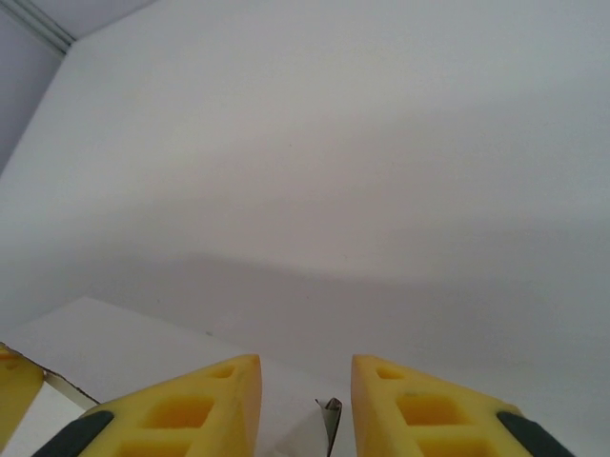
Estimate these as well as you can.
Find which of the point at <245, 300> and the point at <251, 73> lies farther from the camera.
The point at <251, 73> sits farther back.
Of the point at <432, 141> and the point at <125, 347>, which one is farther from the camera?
the point at <125, 347>
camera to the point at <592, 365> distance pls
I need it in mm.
Somewhere near 160 mm.
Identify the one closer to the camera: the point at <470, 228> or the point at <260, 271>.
I'd say the point at <470, 228>.
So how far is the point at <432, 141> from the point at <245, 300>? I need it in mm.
Just about 166 mm.
